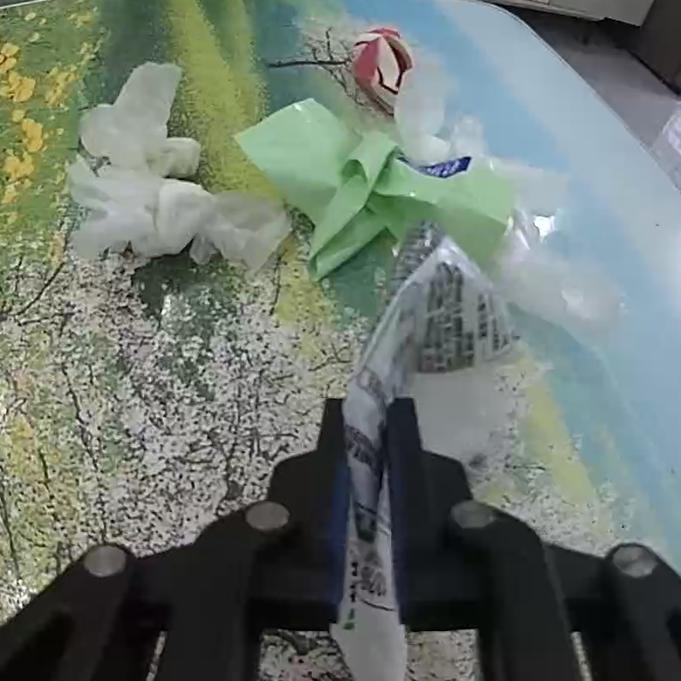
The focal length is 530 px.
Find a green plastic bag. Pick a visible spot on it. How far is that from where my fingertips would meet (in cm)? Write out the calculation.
Where the fingertips would meet: at (370, 414), depth ~ 13.1 cm
Green plastic bag: at (356, 188), depth ~ 18.9 cm
Forward = object depth - fingertip depth = 18.9 - 13.1 = 5.8 cm
Right of the fingertips ~ -0.5 cm
Down from the fingertips ~ -6.7 cm
Distance = sqrt(forward**2 + right**2 + down**2) = sqrt(5.8**2 + (-0.5)**2 + (-6.7)**2) = 8.9 cm
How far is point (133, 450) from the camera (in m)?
0.139
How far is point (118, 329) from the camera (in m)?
0.162
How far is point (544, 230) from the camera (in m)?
0.246
